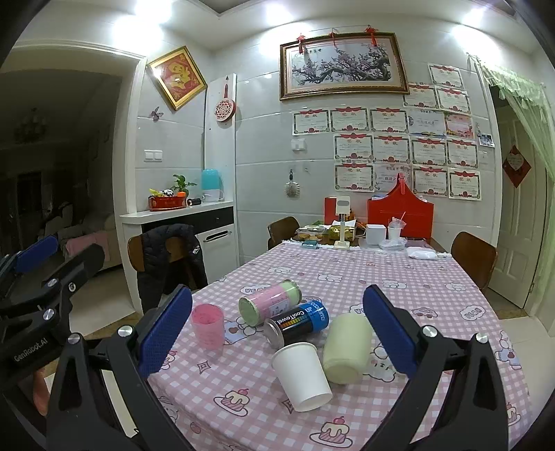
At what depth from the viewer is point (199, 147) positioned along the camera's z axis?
1.760 metres

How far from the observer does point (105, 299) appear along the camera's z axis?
1535mm

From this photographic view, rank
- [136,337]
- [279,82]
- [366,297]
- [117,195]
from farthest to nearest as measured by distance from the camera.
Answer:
[279,82], [117,195], [366,297], [136,337]

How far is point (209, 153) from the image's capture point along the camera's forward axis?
1.795 metres

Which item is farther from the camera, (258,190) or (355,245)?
(258,190)

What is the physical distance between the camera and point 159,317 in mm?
78

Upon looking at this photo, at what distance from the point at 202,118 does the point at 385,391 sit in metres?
2.141

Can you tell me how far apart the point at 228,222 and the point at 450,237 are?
169.7 cm

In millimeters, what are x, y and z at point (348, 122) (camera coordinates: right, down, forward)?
(487, -707, 1284)

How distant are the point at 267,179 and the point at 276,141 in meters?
0.307

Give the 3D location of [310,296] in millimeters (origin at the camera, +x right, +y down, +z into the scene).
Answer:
(88, 184, 540)

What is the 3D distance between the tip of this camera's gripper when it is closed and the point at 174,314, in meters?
0.065

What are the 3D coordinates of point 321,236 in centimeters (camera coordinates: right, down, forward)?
(23.1, 5.3, 109.2)

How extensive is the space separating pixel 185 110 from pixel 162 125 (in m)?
0.288

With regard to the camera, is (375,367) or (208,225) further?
(208,225)

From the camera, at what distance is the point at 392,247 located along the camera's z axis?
2.843ft

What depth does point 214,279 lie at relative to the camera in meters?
1.626

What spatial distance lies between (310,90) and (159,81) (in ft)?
3.859

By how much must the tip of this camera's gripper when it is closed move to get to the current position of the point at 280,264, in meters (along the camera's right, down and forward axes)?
(0.012, 0.103, 0.651)

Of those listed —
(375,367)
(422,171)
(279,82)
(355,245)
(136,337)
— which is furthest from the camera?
(279,82)

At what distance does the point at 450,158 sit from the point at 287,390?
5.026 feet

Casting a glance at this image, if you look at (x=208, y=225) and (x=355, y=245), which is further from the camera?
(x=208, y=225)

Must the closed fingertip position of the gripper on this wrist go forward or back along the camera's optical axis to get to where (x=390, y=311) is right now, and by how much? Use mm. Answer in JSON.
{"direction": "back", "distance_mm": 47}

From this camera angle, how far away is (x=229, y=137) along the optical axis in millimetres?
1680

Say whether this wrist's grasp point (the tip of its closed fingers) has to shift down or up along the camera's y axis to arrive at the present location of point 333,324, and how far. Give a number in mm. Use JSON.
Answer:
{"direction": "down", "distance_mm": 127}

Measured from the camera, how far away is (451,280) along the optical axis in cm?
51.6

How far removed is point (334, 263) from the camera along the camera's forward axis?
76.1cm
